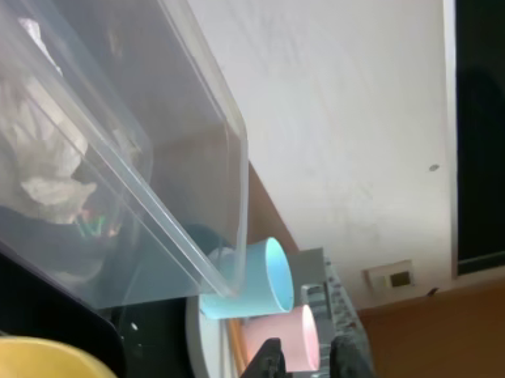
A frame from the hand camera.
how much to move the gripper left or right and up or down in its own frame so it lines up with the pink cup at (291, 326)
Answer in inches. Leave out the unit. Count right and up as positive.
-0.9, -9.8
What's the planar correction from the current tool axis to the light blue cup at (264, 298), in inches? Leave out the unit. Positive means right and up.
-1.7, -7.0
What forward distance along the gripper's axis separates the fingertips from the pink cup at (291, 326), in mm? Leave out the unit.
293
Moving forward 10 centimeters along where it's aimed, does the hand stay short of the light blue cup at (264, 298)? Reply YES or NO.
YES.
